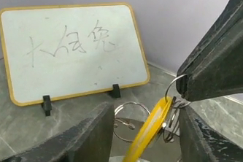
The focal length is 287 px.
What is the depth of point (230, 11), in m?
0.137
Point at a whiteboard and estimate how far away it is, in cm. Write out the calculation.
Position in the image: (74, 49)
Opposite edges: (3, 58), (139, 37)
Span in pixels = sqrt((139 - 3)^2 + (58 - 37)^2) = 138 px
Actual span: about 29.9 cm
Depth = focal length * actual span / span in pixels = 287 * 29.9 / 138 = 62.2 cm
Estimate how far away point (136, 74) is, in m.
0.668
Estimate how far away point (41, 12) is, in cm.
62.2
